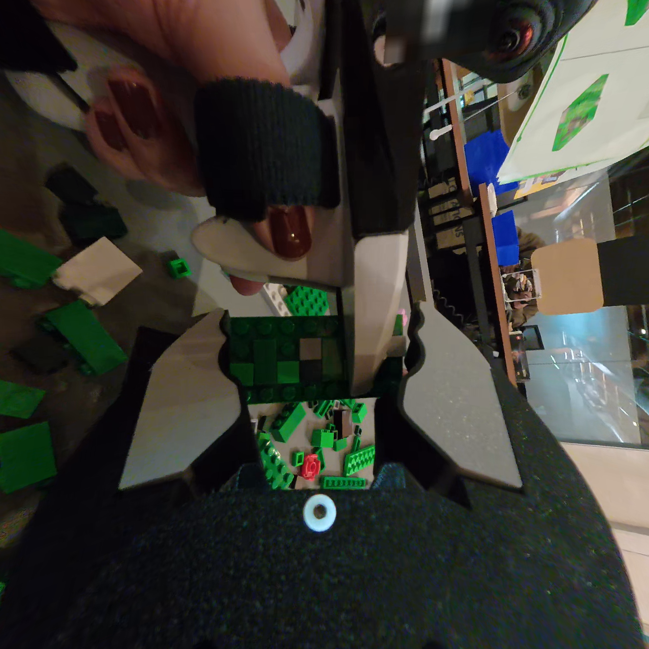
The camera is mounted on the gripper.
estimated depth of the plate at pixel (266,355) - 4.0 in
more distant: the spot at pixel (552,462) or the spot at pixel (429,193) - the spot at pixel (429,193)
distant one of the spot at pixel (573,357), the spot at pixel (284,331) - the spot at pixel (573,357)
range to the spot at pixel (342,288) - 3.3 in
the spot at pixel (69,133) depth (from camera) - 3.9 in
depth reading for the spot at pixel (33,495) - 3.2 in
